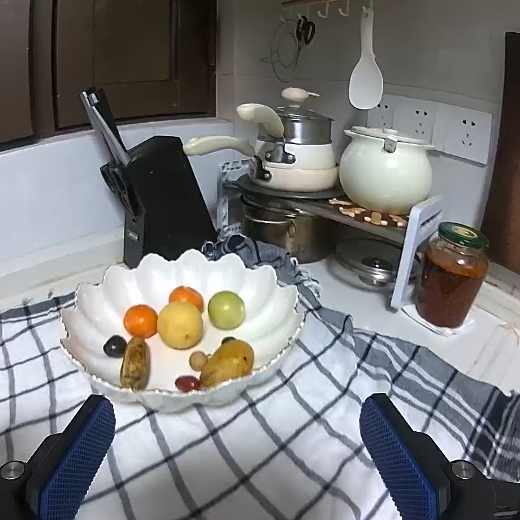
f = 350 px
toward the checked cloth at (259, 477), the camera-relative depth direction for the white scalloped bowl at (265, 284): closer
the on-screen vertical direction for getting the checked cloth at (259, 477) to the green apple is up
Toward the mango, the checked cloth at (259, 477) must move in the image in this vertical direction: up.
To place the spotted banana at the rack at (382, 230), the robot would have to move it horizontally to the right in the image.
